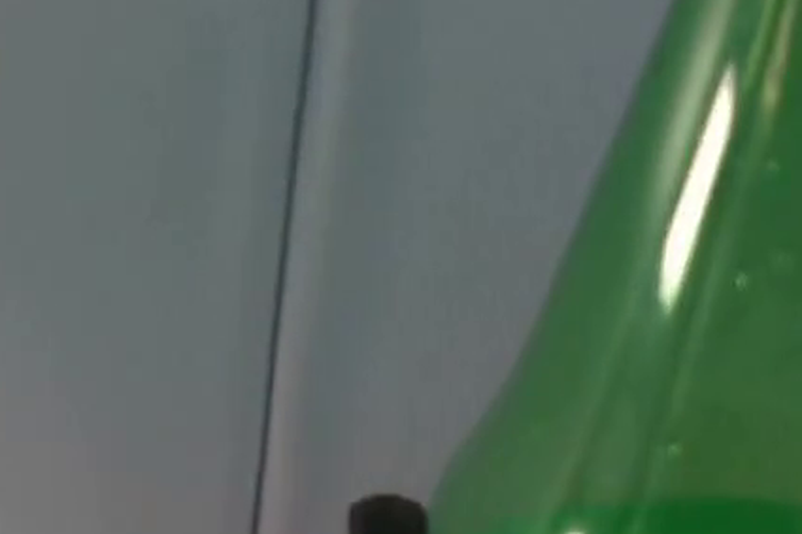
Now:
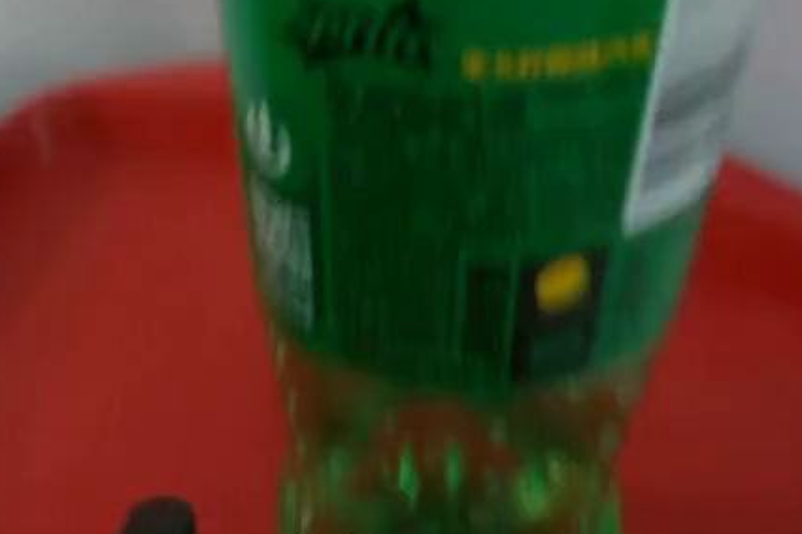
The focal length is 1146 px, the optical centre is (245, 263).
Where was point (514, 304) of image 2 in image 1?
out of view
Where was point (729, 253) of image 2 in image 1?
out of view
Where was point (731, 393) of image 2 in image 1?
out of view
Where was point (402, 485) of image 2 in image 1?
out of view
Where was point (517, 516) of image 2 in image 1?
out of view
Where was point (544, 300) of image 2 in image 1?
out of view
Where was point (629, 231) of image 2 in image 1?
out of view
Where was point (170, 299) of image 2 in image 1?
out of view
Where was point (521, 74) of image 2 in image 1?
out of view
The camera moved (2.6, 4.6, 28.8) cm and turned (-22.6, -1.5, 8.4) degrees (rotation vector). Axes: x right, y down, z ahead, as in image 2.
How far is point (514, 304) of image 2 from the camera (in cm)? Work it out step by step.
Same point in image 1: out of view, so can't triangulate
Estimated depth ≈ 13.5 cm
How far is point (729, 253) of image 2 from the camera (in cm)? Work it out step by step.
Same point in image 1: out of view, so can't triangulate
Estimated depth ≈ 27.4 cm
